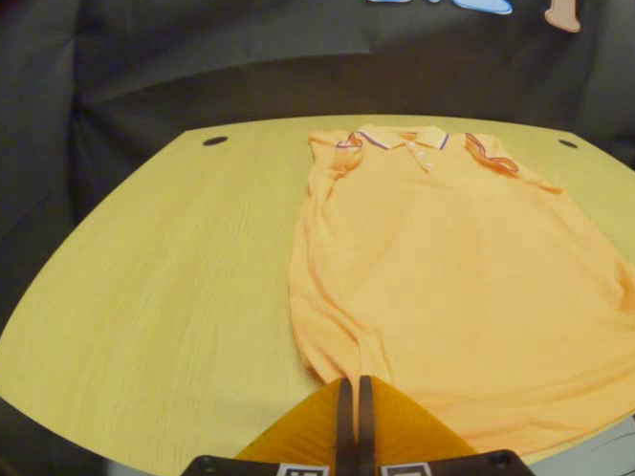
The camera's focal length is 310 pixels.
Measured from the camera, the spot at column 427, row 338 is 19.7 cm away.
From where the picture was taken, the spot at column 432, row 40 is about 57.2 cm away.
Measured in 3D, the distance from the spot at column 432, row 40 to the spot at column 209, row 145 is 61.0 cm.
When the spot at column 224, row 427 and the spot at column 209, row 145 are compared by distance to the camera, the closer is the spot at column 224, row 427.
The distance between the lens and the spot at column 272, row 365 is 19.5 cm.
